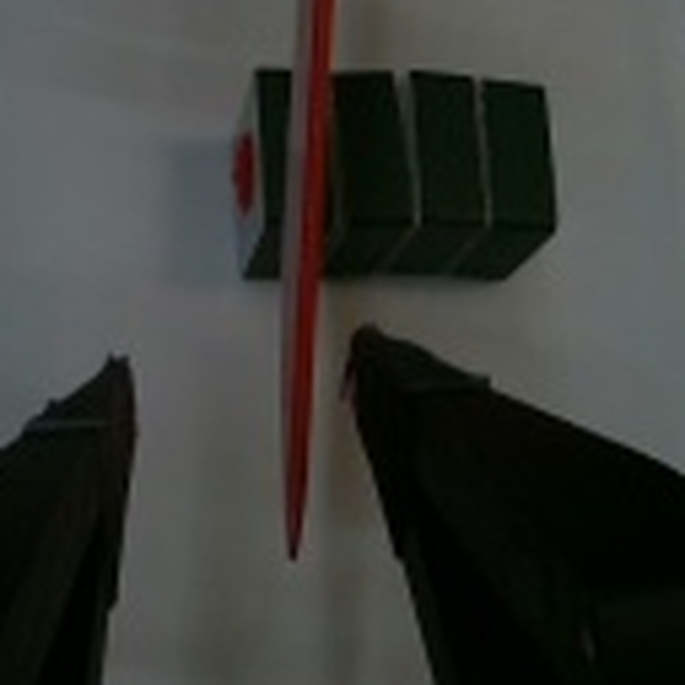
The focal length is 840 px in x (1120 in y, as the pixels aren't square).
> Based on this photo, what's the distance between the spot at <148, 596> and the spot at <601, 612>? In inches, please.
roughly 7.2 inches
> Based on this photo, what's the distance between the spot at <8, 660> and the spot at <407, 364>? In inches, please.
roughly 2.5 inches
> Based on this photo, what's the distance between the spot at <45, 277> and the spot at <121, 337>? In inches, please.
roughly 1.1 inches
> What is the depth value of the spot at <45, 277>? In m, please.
0.248 meters, roughly.
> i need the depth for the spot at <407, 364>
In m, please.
0.123 meters from the camera.
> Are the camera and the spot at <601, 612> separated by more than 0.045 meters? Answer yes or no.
yes
